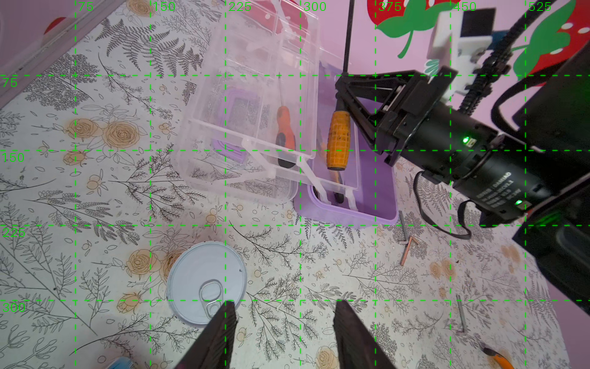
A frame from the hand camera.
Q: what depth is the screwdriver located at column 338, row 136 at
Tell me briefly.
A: It's 25.0 centimetres away.
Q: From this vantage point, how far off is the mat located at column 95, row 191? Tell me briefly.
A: Approximately 24.6 centimetres.
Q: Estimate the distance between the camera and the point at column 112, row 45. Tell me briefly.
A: About 31.4 centimetres.
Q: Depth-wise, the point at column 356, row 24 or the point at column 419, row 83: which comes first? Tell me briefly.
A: I'd say the point at column 419, row 83.
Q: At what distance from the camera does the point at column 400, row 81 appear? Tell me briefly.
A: About 20.5 centimetres from the camera.
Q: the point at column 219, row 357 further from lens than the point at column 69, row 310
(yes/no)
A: no
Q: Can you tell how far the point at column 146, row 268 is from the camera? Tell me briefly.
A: Roughly 23.9 centimetres from the viewpoint.
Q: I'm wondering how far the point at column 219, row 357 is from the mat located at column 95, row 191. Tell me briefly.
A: Roughly 27.4 centimetres in a straight line.
